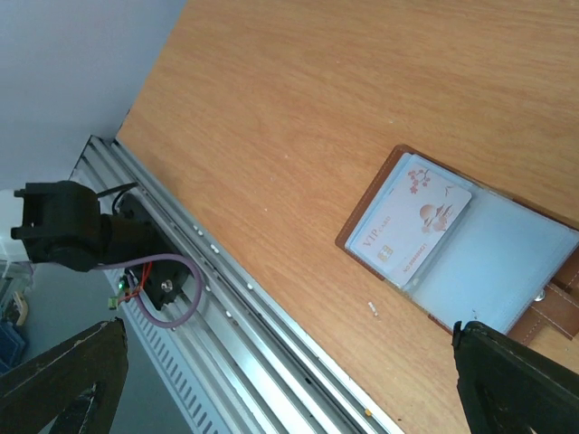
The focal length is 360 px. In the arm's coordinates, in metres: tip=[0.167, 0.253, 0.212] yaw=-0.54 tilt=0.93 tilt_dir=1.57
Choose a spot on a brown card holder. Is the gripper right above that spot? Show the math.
Brown card holder: pixel (557, 309)
Spot straight below the gripper: (446, 332)
Offset right in the picture ≈ 0.065 m
Offset up in the picture ≈ 0.014 m
Picture right, in the arm's axes = (cos(yaw), sin(yaw)) = (cos(-0.54), sin(-0.54)) = (0.858, -0.514)
Picture up, in the arm's axes = (-sin(yaw), cos(yaw)) = (0.514, 0.858)
Move = offset right * picture right + offset up * picture up = 0.065 * (0.858, -0.514) + 0.014 * (0.514, 0.858) = (0.063, -0.021) m
Target = tip + move = (0.167, 0.253) + (0.063, -0.021) = (0.230, 0.232) m
Distance to move = sqrt(0.063^2 + (-0.021)^2) = 0.066 m
Lined up (within 0.02 m)? 0.066 >= 0.02, so no
